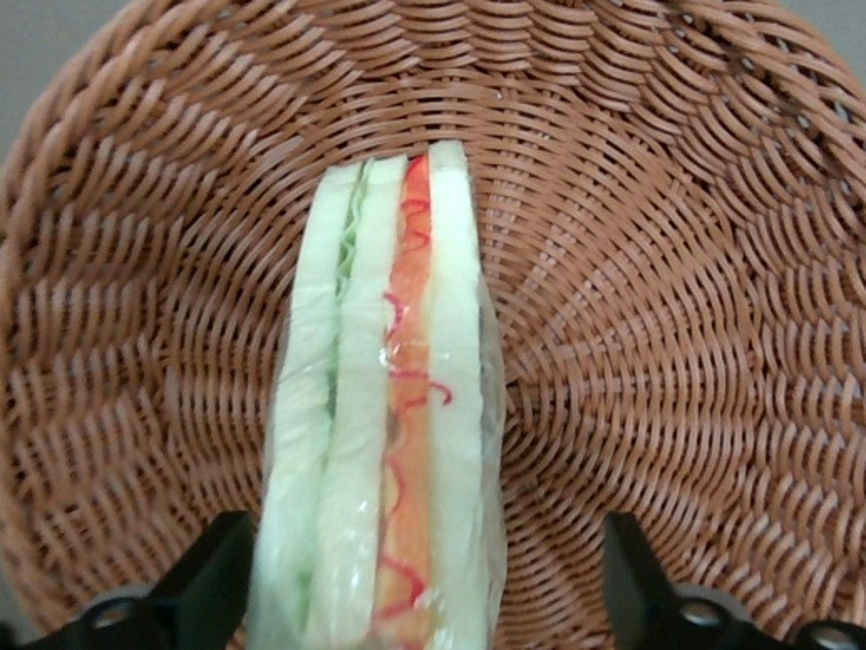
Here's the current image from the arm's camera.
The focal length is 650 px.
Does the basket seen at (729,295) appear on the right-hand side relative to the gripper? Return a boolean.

True

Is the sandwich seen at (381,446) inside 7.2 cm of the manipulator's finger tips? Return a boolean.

True

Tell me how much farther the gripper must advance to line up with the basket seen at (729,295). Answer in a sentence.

Measured along the approach axis, the fingertips are short of the basket seen at (729,295) by 7.1 cm.

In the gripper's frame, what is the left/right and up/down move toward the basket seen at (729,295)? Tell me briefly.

Shift 9.9 cm right and 5.0 cm up.

